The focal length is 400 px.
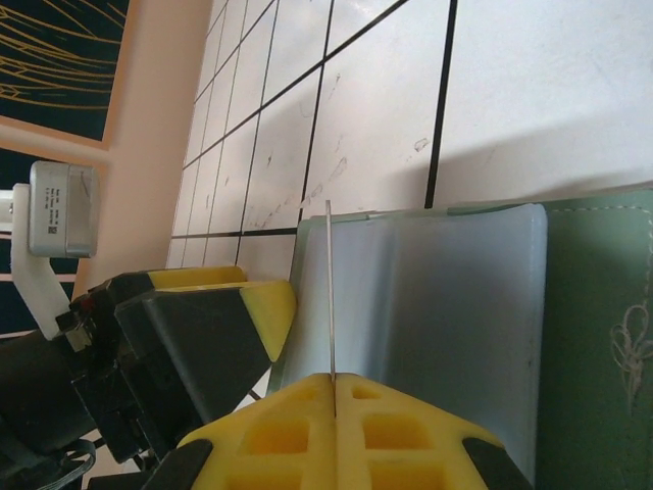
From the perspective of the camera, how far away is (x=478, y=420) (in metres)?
0.099

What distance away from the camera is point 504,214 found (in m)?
0.099

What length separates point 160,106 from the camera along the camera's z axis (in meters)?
0.623

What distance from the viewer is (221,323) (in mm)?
161

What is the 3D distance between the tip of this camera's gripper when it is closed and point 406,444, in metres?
0.025

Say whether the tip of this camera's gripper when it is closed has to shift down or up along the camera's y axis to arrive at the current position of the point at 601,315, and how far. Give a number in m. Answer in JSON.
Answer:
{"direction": "up", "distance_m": 0.020}

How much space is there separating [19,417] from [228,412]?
0.089 metres

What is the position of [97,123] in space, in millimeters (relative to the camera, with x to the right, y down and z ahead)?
(-337, -186, 589)

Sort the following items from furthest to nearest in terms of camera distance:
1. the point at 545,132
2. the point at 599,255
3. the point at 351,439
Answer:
the point at 545,132 > the point at 599,255 > the point at 351,439

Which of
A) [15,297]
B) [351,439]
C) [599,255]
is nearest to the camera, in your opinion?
[351,439]

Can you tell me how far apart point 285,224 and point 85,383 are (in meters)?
0.130

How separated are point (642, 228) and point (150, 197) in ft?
2.084

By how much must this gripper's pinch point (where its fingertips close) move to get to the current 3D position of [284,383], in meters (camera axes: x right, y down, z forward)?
(-0.023, 0.033, 0.109)

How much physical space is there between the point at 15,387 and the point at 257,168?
19.7 centimetres

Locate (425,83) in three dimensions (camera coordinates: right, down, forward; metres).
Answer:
(0.038, -0.063, 0.152)

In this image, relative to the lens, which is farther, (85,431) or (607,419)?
(85,431)

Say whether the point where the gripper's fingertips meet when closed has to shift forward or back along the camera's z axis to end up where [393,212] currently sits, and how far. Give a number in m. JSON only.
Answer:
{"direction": "forward", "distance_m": 0.052}

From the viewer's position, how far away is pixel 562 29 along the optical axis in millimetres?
108

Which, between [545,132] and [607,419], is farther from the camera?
[545,132]

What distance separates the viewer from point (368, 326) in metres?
0.142

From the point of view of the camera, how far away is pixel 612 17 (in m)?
0.097

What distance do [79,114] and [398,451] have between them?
26.54 inches

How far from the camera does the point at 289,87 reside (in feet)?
0.902

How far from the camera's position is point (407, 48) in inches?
6.53

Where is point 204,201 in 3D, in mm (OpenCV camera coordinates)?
(-132, -52, 436)
